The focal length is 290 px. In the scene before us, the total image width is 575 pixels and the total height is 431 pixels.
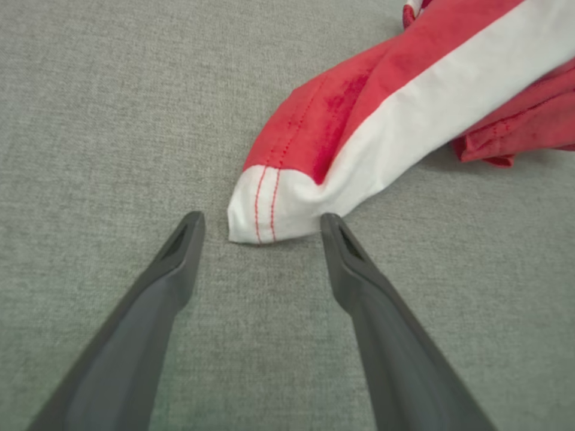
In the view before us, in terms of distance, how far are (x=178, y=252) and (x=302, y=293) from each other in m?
0.049

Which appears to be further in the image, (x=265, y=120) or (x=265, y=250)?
(x=265, y=120)

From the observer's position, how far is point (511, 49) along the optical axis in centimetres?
12.3

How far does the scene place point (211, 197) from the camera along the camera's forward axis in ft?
0.352

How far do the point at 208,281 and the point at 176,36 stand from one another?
0.124 metres

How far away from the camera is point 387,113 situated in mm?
119

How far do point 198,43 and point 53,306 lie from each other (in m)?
0.133

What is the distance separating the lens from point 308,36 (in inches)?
6.96

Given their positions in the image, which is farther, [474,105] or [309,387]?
[474,105]

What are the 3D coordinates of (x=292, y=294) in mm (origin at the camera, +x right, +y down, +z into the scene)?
(2, 28, 106)

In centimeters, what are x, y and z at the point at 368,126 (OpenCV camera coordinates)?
(3.1, -3.5, 11.5)

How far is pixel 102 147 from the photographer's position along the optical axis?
0.099m

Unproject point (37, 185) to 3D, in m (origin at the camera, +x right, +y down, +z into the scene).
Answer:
(-0.083, -0.010, 0.087)

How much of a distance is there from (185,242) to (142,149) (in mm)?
47

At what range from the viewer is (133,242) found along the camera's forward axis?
9.2 cm

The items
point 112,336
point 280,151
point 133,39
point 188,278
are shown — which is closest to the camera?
point 112,336

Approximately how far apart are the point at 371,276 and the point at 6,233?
0.109 meters

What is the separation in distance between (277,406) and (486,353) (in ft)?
0.296

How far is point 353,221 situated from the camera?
126 millimetres

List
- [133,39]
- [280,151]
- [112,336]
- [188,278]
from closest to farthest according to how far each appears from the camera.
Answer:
[112,336], [188,278], [280,151], [133,39]

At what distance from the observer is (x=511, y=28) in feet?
0.401

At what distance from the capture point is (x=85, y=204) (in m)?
0.090
